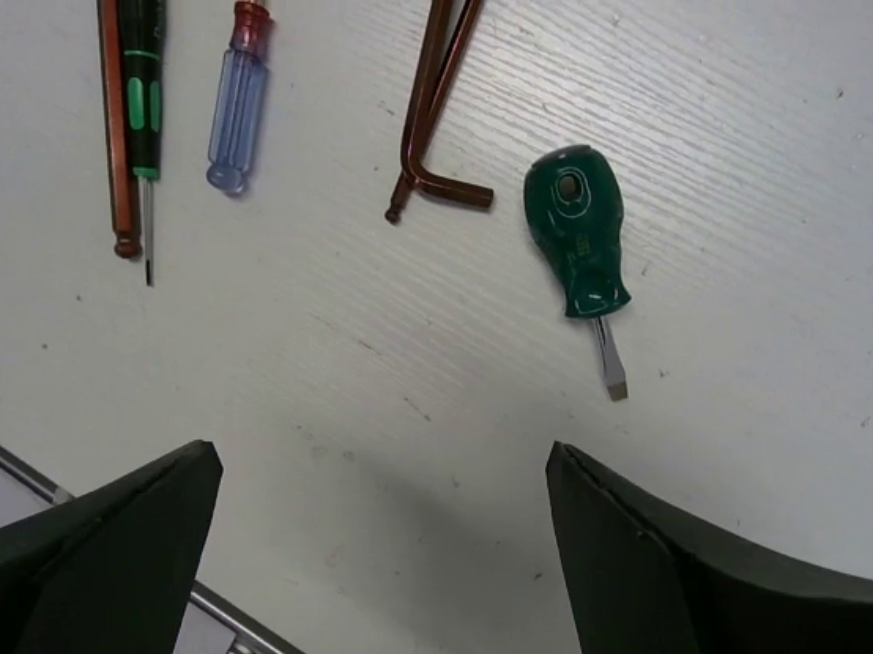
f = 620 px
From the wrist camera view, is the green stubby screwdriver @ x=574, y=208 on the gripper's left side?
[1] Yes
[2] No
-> 2
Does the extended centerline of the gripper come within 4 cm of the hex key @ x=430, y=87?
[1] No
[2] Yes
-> 2
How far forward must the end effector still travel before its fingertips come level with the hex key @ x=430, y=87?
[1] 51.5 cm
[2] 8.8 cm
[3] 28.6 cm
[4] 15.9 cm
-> 4
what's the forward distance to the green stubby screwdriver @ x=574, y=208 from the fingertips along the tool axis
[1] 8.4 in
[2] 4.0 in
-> 2
